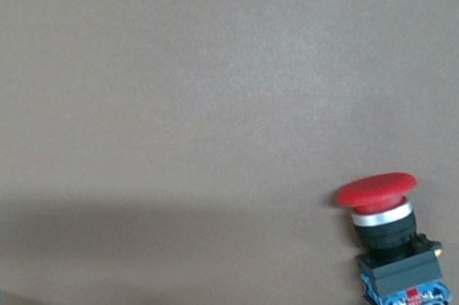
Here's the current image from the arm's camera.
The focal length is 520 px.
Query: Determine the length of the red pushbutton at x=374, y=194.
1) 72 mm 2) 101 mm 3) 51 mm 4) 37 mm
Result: 4
